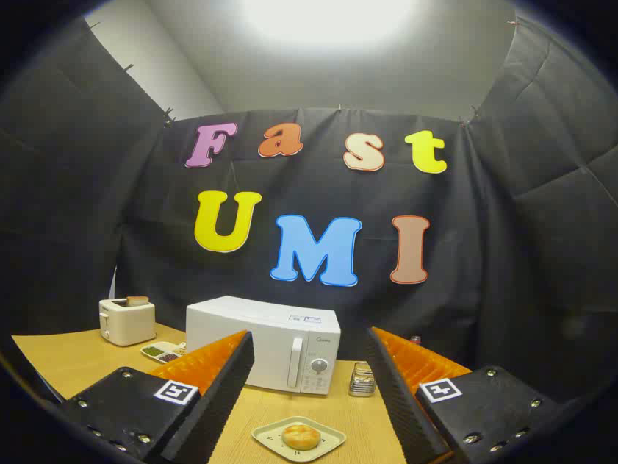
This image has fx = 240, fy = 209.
**Estimate the camera's range to the surface at (208, 134).**
46.3 inches from the camera.

**What's the distance between the surface at (227, 195) and the closed white microwave at pixel (264, 341)?**
Close to 30.2 inches.

**Nearer to camera: the surface at (227, 195), or the closed white microwave at pixel (264, 341)?**
That's the closed white microwave at pixel (264, 341).

**From this vantage point, how far off is the surface at (447, 387)?**
I'd estimate 2.5 inches.

